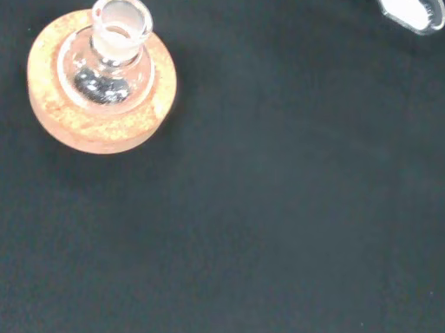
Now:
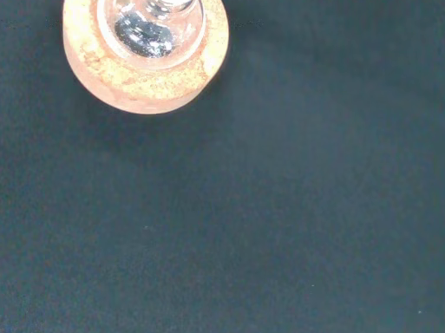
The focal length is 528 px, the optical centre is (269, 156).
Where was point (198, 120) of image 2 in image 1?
[152, 157]
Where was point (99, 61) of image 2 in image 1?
[59, 109]
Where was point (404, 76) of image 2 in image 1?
[339, 113]
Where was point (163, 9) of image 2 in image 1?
[114, 64]
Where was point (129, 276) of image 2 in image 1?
[90, 300]
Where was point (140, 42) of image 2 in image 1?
[96, 91]
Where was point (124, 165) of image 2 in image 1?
[84, 200]
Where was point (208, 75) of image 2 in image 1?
[158, 117]
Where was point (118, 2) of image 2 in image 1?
[75, 59]
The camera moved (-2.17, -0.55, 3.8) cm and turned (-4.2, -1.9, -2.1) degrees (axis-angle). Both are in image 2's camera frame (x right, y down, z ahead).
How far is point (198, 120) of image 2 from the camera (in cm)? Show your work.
Same point in image 1: (152, 157)
Lens distortion: small
Without the rotation = (152, 157) rotated by (4.2, 1.9, 2.1) degrees = (171, 114)
Disparity in x = 171 − 198 = -27 px
Pixels from centre = 171 − 269 = -98 px
Depth = (focal length × move right − pixels from centre × move ahead) / disparity = (528 × (-2.17) − (-98) × 3.8) / (-27) = (-1145.76 − (-372.4)) / (-27) = -773.36 / (-27) = 28.6 cm
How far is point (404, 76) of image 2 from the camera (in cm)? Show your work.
Same point in image 1: (339, 113)
Lens distortion: small
Without the rotation = (339, 113) rotated by (4.2, 1.9, 2.1) degrees = (360, 76)
Disparity in x = 360 − 404 = -44 px
Pixels from centre = 360 − 269 = 91 px
Depth = (focal length × move right − pixels from centre × move ahead) / disparity = (528 × (-2.17) − 91 × 3.8) / (-44) = (-1145.76 − 345.8) / (-44) = -1491.56 / (-44) = 33.9 cm
